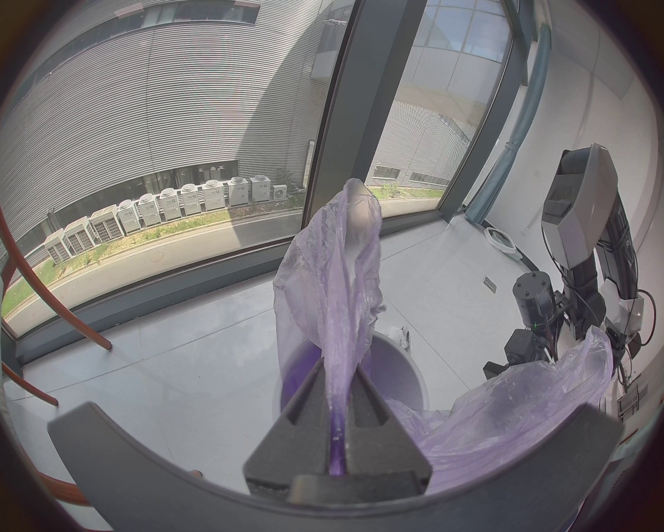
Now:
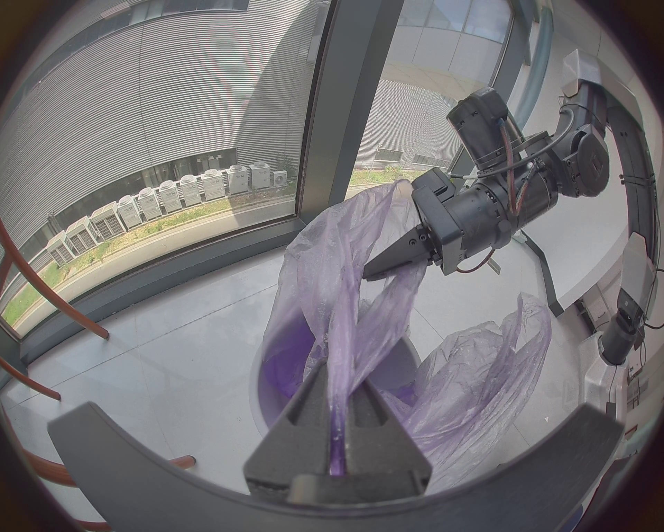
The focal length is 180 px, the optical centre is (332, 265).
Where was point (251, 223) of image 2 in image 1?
[249, 235]
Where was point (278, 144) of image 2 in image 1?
[279, 158]
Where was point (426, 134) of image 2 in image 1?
[423, 152]
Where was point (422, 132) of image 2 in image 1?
[419, 150]
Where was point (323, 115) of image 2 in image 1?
[327, 134]
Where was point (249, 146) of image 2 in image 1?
[251, 159]
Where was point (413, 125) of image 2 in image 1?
[411, 144]
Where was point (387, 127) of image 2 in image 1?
[387, 145]
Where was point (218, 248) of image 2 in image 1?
[216, 259]
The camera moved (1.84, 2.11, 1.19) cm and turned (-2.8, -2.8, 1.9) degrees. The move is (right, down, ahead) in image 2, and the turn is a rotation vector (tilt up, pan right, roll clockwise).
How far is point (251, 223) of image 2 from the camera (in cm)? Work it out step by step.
Match in image 1: (249, 235)
Lens distortion: small
With the camera's turn undone = (249, 235) rotated by (2.8, 2.8, -1.9) degrees = (258, 229)
Shift in x = 258 - 251 = 7 px, too small to triangulate
Estimated depth ≈ 58.8 cm
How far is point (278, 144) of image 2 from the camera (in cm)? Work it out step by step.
Match in image 1: (279, 158)
Lens distortion: too large to triangulate
Estimated depth ≈ 44.5 cm
